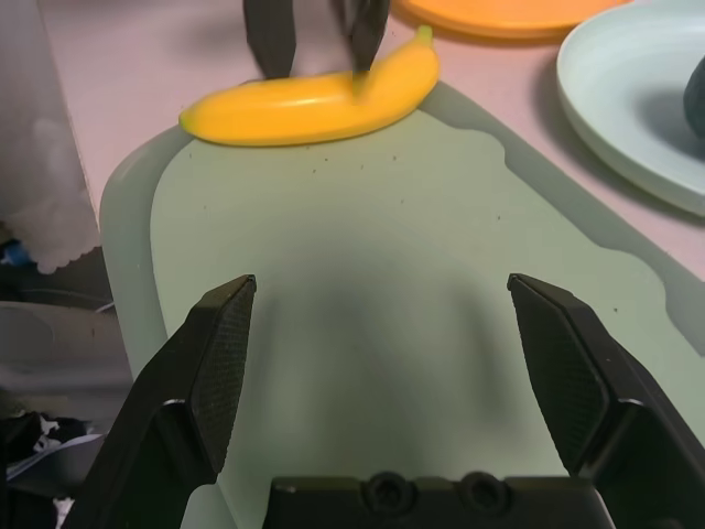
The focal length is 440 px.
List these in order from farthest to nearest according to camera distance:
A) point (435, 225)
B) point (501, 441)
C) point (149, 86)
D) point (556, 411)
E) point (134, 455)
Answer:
point (149, 86) > point (435, 225) > point (501, 441) > point (556, 411) > point (134, 455)

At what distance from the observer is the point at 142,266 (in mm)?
208

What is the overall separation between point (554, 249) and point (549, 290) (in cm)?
9.8

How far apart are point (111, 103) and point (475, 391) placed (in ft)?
0.959

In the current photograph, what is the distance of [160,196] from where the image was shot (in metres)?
0.230

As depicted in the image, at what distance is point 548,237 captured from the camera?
200 mm

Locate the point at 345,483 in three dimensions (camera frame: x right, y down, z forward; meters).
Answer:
(0.000, 0.032, 0.063)

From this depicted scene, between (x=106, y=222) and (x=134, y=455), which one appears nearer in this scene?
(x=134, y=455)

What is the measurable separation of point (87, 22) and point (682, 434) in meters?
0.473

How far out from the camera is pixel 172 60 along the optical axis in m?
0.323

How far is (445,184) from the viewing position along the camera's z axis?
224 mm

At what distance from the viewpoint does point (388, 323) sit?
0.588 feet

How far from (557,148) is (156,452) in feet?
0.786

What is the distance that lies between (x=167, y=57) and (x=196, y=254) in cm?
20.2

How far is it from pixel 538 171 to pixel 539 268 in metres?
0.062

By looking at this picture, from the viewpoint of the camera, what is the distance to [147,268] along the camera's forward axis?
0.676 feet

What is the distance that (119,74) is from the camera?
316mm

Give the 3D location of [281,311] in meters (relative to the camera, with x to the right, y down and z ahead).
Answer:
(-0.028, 0.020, 0.186)

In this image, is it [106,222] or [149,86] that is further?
[149,86]

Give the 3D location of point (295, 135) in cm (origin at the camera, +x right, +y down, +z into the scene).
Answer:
(-2.8, -7.1, 24.0)

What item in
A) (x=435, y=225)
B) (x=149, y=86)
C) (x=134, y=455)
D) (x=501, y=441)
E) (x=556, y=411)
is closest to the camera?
(x=134, y=455)

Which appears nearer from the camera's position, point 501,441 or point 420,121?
point 501,441

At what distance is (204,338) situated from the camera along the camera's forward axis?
0.092 metres
